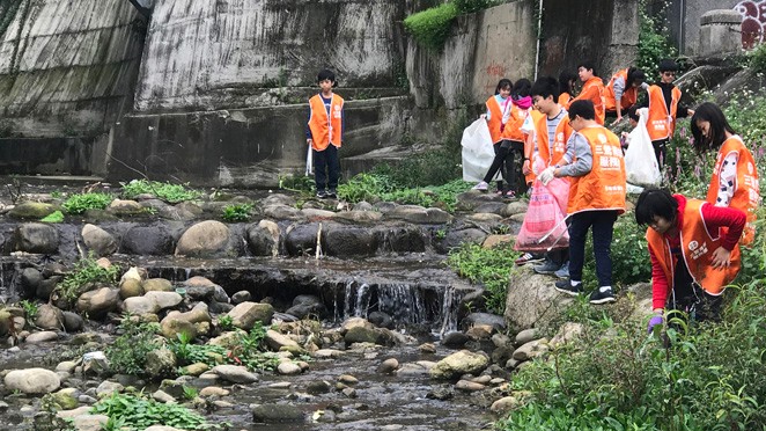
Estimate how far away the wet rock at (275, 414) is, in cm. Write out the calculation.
Opposite edges: (251, 413), (305, 413)
Real span ≈ 37.9 cm
Apparent span = 305 − 251 = 54 px
Focal length ≈ 1200 px
Distance from the camera = focal length × real span / apparent span = 1200 × 37.9 / 54 = 842.2 cm
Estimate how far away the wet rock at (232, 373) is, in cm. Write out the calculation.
Opposite edges: (212, 371), (258, 377)
Real span ≈ 37.3 cm
Apparent span = √((258 − 212)² + (377 − 371)²) = 46 px
Distance from the camera = focal length × real span / apparent span = 1200 × 37.3 / 46 = 973.0 cm
